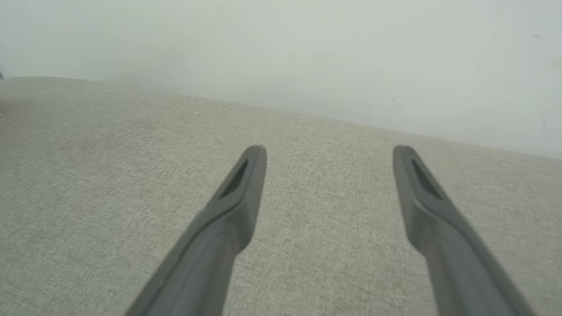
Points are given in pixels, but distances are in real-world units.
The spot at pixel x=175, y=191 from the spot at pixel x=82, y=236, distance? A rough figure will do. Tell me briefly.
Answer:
They're about 72 millimetres apart.
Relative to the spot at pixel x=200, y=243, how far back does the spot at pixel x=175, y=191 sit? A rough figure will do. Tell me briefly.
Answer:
By about 219 millimetres.
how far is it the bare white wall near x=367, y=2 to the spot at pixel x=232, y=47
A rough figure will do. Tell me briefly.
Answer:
It's about 253 millimetres.
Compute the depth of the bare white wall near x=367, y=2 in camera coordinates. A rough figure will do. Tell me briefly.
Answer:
It's 441 millimetres away.
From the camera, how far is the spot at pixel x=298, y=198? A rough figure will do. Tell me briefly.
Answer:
It's about 278 millimetres away.
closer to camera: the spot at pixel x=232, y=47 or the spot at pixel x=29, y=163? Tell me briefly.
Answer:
The nearer one is the spot at pixel x=29, y=163.
